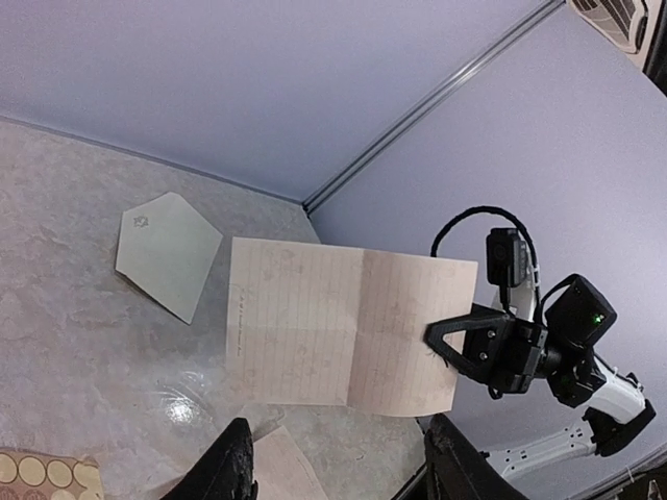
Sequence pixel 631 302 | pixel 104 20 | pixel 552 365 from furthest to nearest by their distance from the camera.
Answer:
pixel 631 302 → pixel 104 20 → pixel 552 365

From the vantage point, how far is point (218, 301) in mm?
541

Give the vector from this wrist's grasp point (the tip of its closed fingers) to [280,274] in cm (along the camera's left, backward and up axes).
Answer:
(4.3, -18.9, 3.2)

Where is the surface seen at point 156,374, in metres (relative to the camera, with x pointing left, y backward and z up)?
(0.209, -0.384, -0.146)

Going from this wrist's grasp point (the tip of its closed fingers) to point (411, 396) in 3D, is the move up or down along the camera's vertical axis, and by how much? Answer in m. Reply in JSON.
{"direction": "down", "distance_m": 0.072}

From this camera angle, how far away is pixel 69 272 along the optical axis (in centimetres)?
36.2

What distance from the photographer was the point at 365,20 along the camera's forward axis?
0.599m

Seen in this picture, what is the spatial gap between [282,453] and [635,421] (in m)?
0.516

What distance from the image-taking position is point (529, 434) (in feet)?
2.226

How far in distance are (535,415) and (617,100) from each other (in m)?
0.750

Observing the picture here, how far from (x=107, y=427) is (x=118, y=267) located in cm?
21.1

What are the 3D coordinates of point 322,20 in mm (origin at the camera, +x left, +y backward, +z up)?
(21, -562, 406)

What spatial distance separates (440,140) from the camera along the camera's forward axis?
2.878 feet

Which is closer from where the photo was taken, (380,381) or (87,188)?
(380,381)

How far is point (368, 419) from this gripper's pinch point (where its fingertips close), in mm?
605

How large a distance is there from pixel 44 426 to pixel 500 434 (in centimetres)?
84.9

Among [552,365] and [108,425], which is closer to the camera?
[108,425]

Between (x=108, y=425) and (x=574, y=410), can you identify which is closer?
(x=108, y=425)

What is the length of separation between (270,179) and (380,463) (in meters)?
0.673

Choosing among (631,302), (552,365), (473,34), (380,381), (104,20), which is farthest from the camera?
(473,34)

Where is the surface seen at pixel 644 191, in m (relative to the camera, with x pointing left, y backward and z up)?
(-0.674, -0.595, 0.130)

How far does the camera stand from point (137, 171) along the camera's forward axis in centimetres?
56.2

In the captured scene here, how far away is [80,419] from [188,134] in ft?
1.735

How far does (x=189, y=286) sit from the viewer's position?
51.0 cm

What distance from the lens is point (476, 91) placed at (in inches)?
32.74

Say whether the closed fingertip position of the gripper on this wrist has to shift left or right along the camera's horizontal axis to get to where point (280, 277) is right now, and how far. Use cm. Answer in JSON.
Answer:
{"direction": "left", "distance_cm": 4.3}

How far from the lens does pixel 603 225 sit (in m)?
0.647
